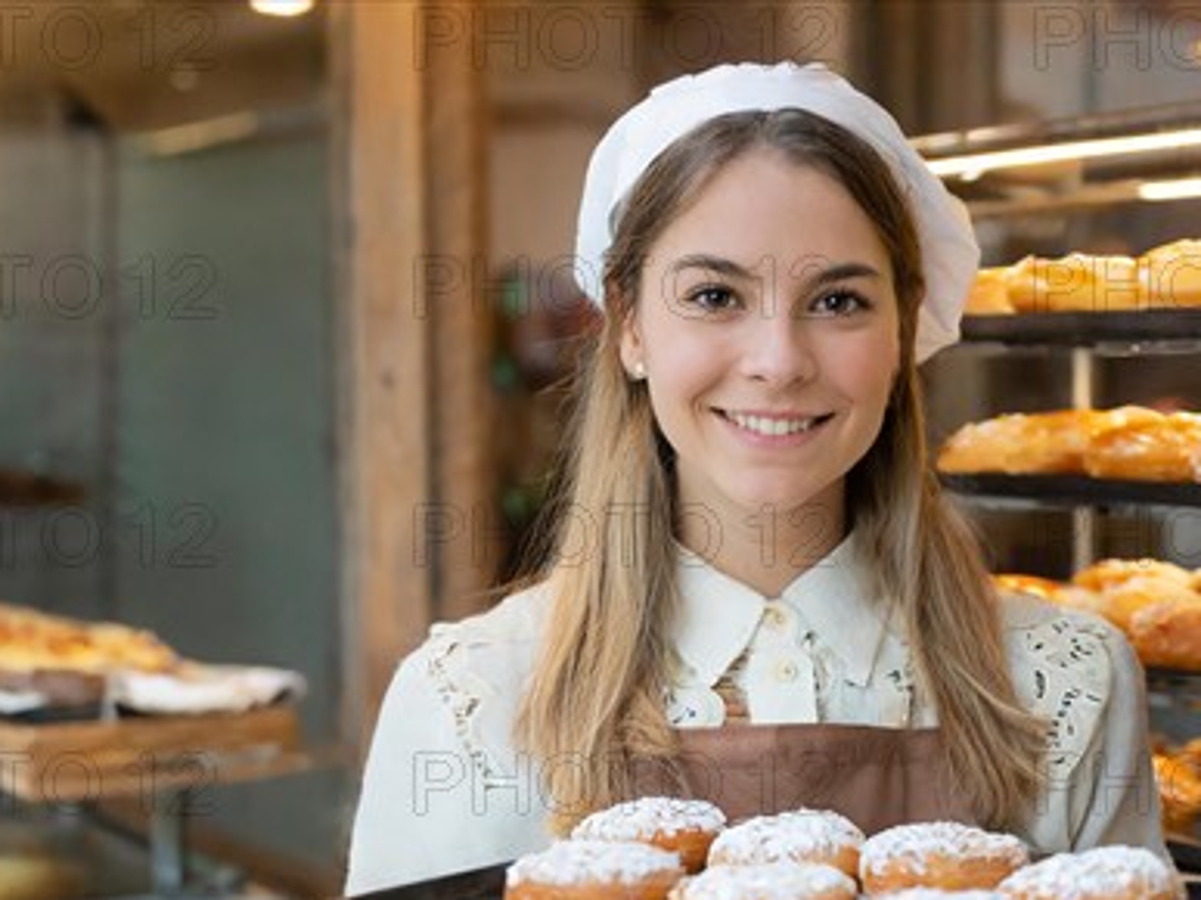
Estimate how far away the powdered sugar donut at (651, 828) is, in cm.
211.1
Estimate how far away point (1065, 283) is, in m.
3.279
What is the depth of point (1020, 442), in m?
3.451
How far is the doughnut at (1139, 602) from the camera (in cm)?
343.8
